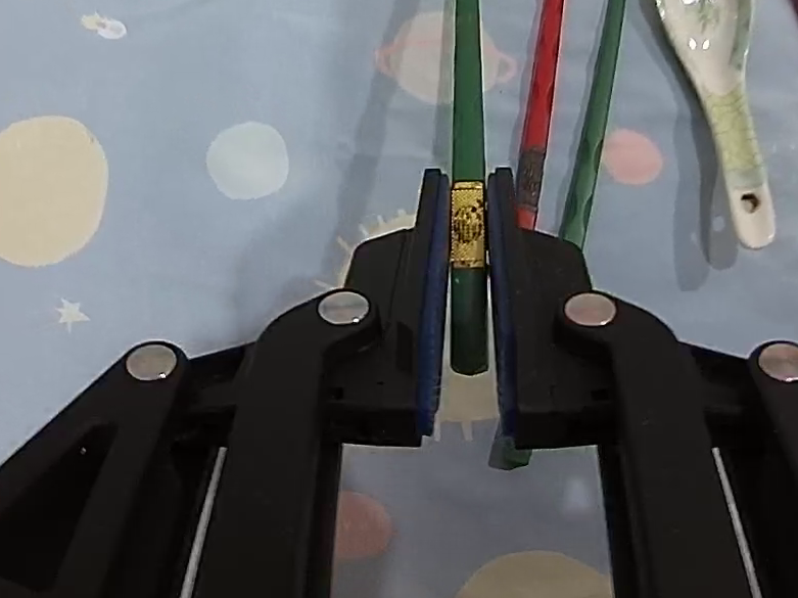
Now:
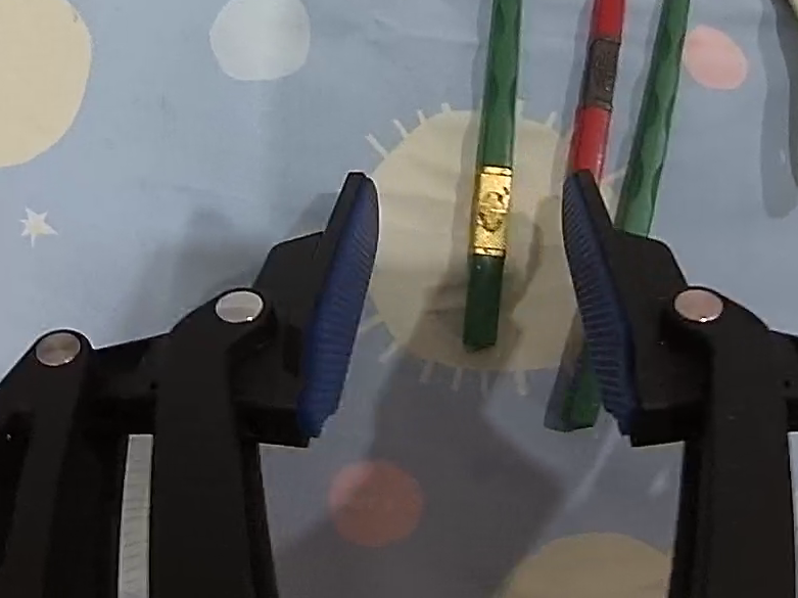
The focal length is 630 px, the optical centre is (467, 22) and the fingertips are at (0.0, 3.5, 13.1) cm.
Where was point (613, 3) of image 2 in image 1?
[540, 118]
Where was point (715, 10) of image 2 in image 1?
[635, 114]
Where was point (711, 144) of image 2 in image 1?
[628, 232]
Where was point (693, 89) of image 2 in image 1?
[611, 186]
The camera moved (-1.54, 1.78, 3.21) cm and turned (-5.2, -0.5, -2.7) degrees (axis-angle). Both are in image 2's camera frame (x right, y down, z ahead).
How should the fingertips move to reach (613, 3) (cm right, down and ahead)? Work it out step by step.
In image 1: (540, 118)
Lens distortion: small
With the camera's turn undone = (540, 118) rotated by (5.2, 0.5, 2.7) degrees = (542, 64)
Shift in x = 542 - 613 = -71 px
Pixels from centre = 542 - 467 = 75 px
Depth = (focal length * move right - pixels from centre * move ahead) / shift = (630 * (-1.54) - 75 * 3.21) / (-71) = (-970.2 - 240.75) / (-71) = -1210.95 / (-71) = 17.1 cm
Right of the camera = (x - centre x) * depth / focal length = (613 - 467) * 17.1 / 630 = 4.0 cm
Down from the camera = (y - centre y) * depth / focal length = (3 - 22) * 17.1 / 630 = -0.5 cm
Offset = (right, down, depth) - fingertips = (4.0, -0.5, 17.1) - (0.0, 3.5, 13.1) = (4.0, -4.0, 4.0) cm
If I closed now, would that point be between the fingertips? no
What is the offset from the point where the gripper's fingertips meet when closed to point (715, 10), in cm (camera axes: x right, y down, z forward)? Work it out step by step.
In image 1: (635, 114)
Lens distortion: too large to triangulate
Estimated depth: about 16.8 cm
Right of the camera: about 7.0 cm
Down from the camera: about -0.3 cm
Offset = (right, down, depth) - fingertips = (7.0, -0.3, 16.8) - (0.0, 3.5, 13.1) = (7.0, -3.8, 3.7) cm
If I closed now, would that point be between the fingertips? no
